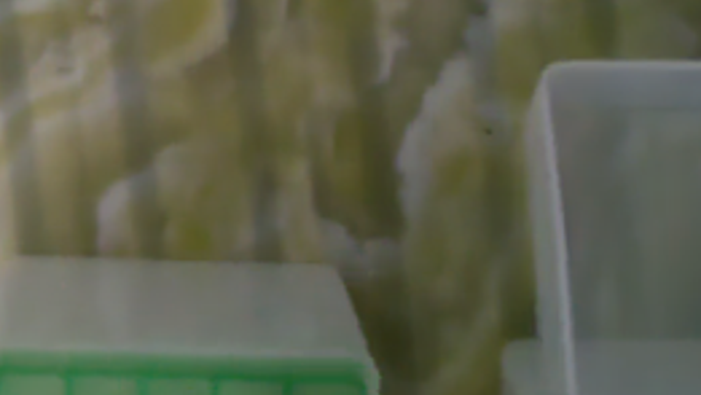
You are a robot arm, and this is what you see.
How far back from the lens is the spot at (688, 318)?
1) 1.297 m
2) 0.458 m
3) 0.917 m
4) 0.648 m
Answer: 2) 0.458 m
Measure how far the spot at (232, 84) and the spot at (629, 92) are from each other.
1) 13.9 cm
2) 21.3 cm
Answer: 1) 13.9 cm
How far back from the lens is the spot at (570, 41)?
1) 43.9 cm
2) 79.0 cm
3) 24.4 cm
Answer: 1) 43.9 cm
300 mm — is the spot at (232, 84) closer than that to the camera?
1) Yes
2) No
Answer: 2) No
